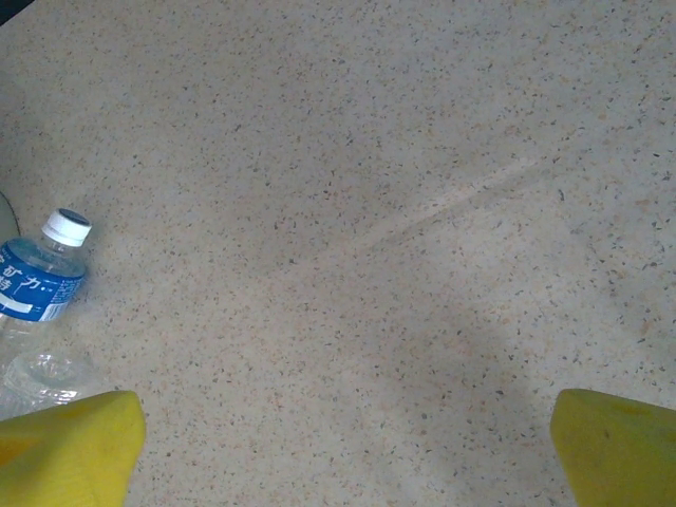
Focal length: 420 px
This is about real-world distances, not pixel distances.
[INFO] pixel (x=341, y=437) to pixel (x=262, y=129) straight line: 247 mm
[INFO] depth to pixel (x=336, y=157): 319 mm
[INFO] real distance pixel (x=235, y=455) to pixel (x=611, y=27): 397 mm
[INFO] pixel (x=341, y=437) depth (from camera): 285 mm
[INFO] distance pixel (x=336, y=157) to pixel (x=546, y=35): 169 mm
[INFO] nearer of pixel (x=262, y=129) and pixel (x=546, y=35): pixel (x=546, y=35)
